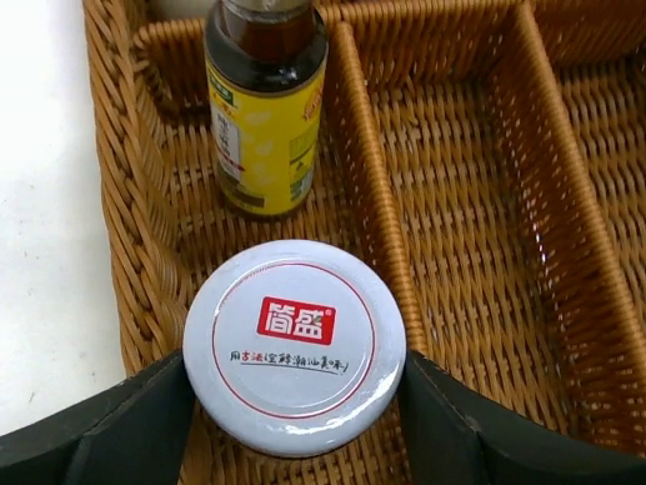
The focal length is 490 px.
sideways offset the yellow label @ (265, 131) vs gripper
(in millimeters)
Left 10 millimeters.
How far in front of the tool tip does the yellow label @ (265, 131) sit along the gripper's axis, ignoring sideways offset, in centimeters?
Around 6.5 centimeters.
